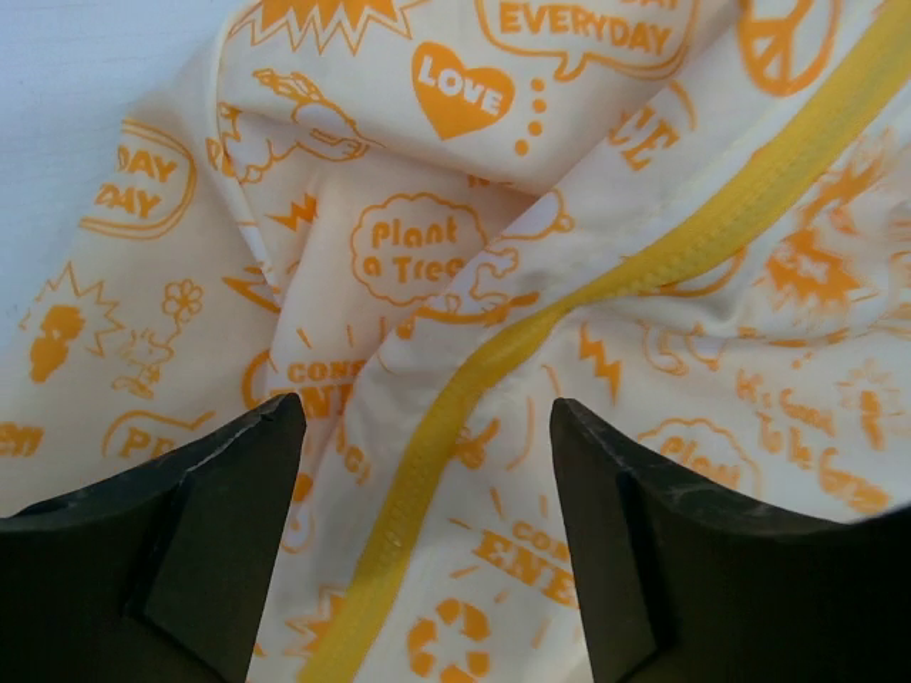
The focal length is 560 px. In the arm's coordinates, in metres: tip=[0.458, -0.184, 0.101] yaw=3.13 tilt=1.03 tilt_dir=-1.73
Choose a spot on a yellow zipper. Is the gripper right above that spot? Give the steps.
Yellow zipper: at (469, 386)
Where the gripper would land: (420, 410)
Offset right in the picture ≈ 0.016 m
Offset up in the picture ≈ 0.007 m
Picture right, in the arm's axes = (cos(yaw), sin(yaw)) = (cos(3.13), sin(3.13)) = (-1.000, 0.012)
Picture up, in the arm's axes = (-sin(yaw), cos(yaw)) = (-0.012, -1.000)
Move = offset right × picture right + offset up × picture up = 0.016 × (-1.000, 0.012) + 0.007 × (-0.012, -1.000) = (-0.016, -0.007) m
Goal = tip + move = (0.458, -0.184) + (-0.016, -0.007) = (0.442, -0.191) m
Distance to move = √((-0.016)² + (-0.007)²) = 0.017 m
Lined up (within 0.02 m)? 0.017 < 0.02, so yes
